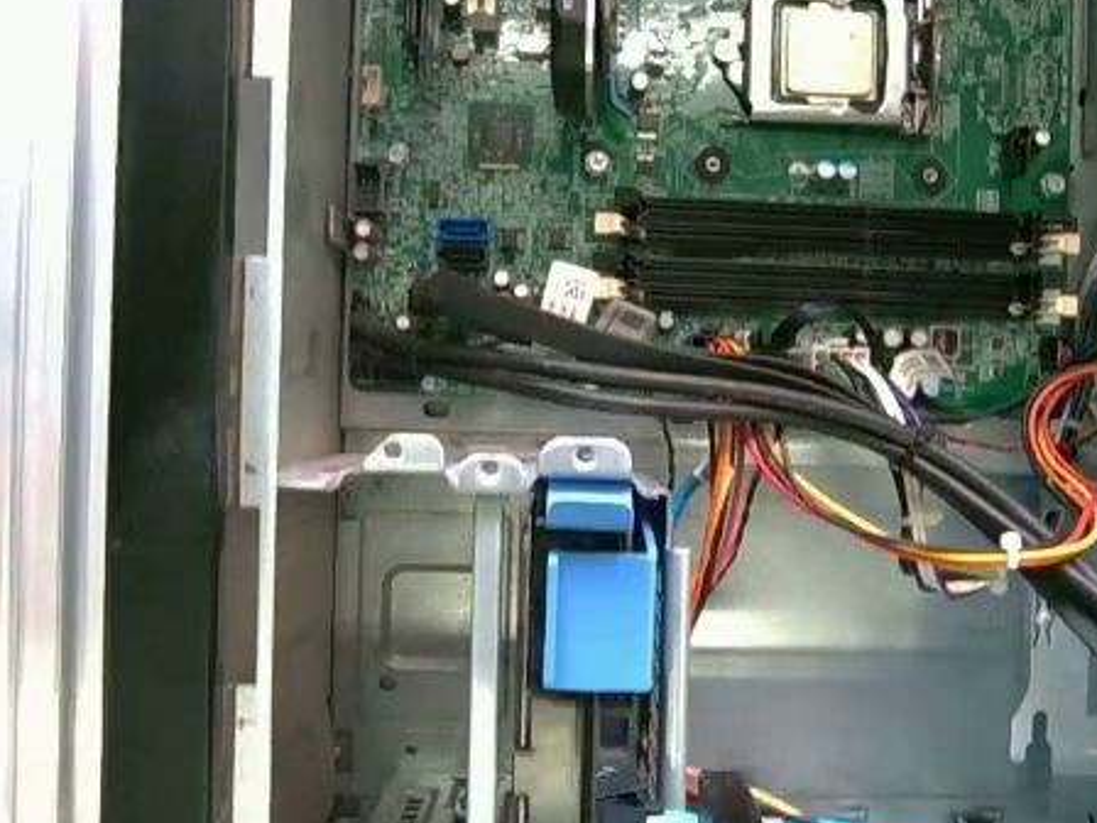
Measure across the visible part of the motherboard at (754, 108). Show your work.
Physical span ≈ 24.6 cm
Edge pixels: (357, 95), (1071, 119)
Span in pixels = sqrt((1071 - 357)^2 + (119 - 95)^2) = 714 px
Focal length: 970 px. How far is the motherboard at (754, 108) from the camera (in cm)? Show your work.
Distance = focal length * physical span / span in pixels = 970 * 24.6 / 714 = 33.4 cm
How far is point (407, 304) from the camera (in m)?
0.323
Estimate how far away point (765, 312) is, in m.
0.328
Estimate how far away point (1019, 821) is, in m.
0.348
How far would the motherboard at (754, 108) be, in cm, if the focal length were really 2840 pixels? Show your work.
Distance = focal length * physical span / span in pixels = 2840 * 24.6 / 714 = 97.8 cm
